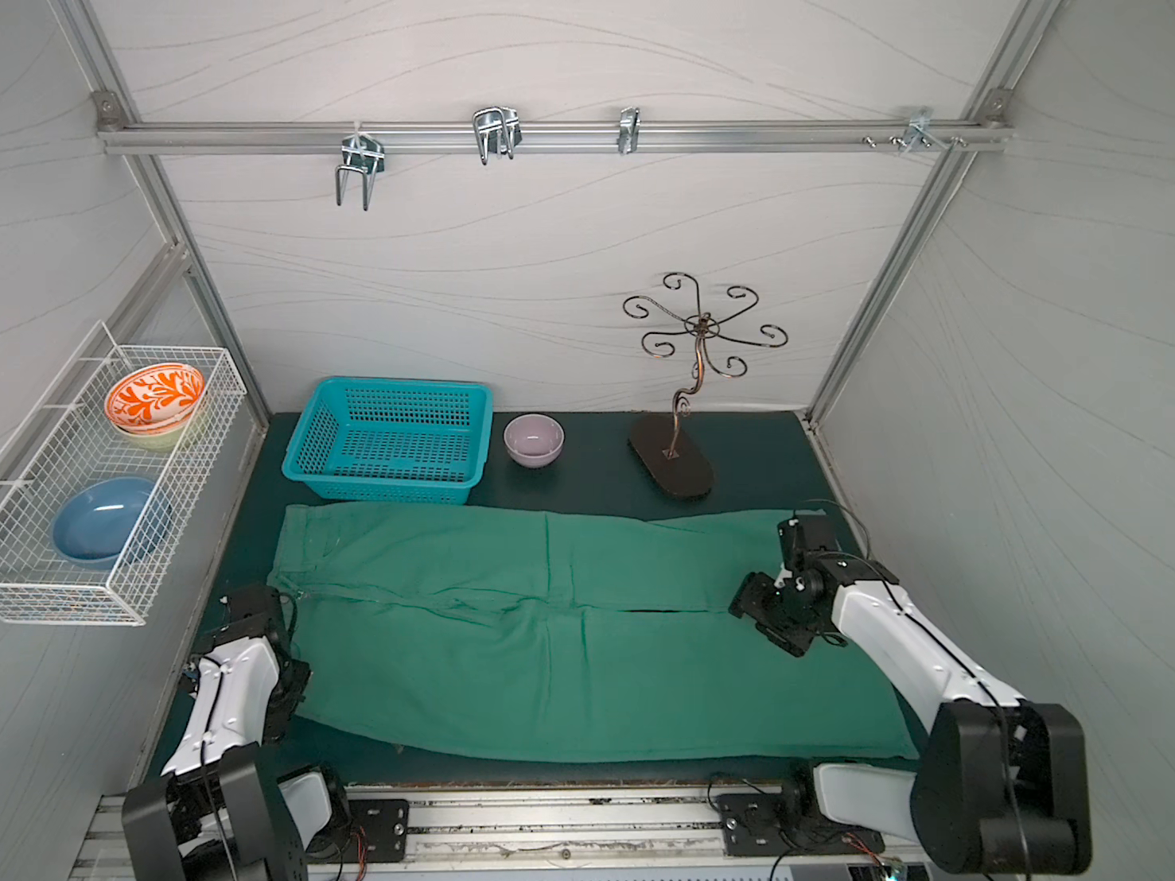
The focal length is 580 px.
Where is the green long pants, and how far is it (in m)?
(453, 632), 0.917 m
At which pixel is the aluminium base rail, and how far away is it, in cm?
(428, 832), 76.0 cm
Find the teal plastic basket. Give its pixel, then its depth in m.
(356, 439), 1.191 m
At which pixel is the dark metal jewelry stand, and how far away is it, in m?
(659, 440), 1.152 m
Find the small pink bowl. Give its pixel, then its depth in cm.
(529, 439), 114.5 cm
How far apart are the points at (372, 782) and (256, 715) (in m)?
0.346
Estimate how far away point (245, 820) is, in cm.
41.2
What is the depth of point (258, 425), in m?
1.235
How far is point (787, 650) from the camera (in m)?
0.790
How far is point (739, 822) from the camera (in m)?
0.749
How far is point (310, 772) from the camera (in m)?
0.651
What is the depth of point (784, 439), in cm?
119.3
